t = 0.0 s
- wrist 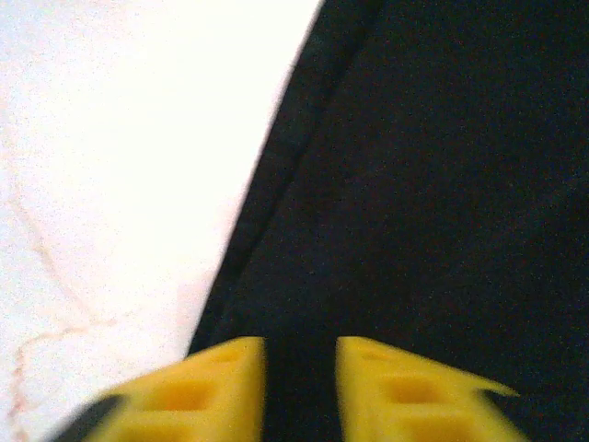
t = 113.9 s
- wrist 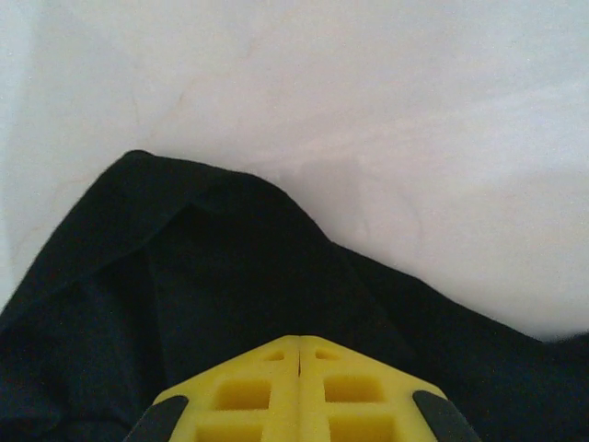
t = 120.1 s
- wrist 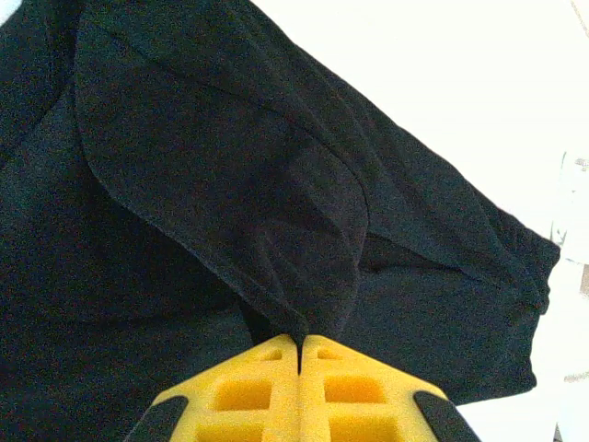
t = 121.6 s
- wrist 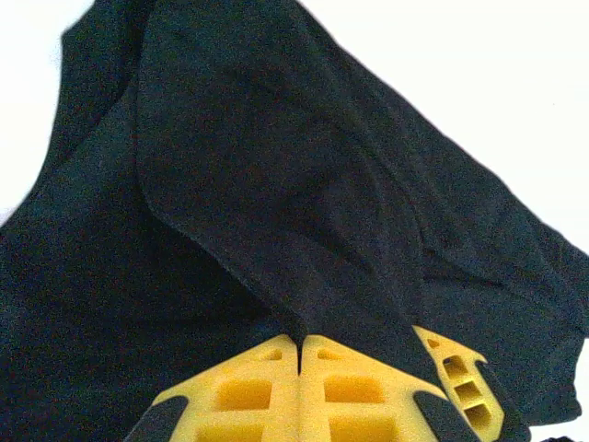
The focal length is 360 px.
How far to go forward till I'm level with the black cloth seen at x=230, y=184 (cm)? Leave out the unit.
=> 12.9
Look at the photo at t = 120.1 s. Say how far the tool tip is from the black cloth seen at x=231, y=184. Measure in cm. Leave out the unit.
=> 13.6
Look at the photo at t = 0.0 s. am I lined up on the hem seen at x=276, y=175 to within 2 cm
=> no
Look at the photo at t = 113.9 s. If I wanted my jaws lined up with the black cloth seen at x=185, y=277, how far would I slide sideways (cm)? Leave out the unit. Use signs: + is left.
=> 3.8
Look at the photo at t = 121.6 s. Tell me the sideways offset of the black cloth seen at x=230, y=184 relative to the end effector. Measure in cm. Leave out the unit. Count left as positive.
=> 4.0
